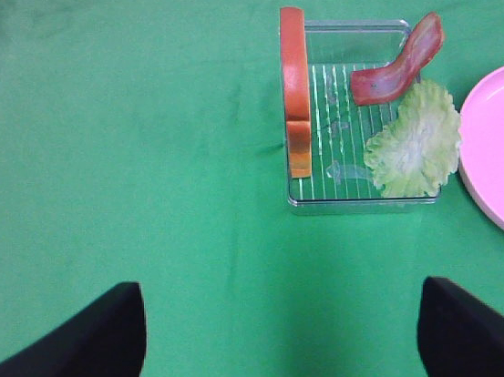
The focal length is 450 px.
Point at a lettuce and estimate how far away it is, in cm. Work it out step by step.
Position in the image: (411, 157)
Edges: (382, 192), (452, 104)
Size in pixels = sqrt((452 - 382)^2 + (192 - 104)^2) = 112 px
Actual size: about 10.3 cm
Distance = focal length * actual size / size in pixels = 450 * 10.3 / 112 = 41.4 cm
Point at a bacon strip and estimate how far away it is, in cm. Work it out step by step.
Position in the image: (375, 86)
Edges: (354, 100), (443, 32)
Size in pixels = sqrt((443 - 354)^2 + (100 - 32)^2) = 112 px
Actual size: about 10.8 cm
Distance = focal length * actual size / size in pixels = 450 * 10.8 / 112 = 43.4 cm
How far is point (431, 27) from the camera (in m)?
0.415
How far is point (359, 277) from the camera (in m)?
0.407
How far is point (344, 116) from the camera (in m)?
0.468
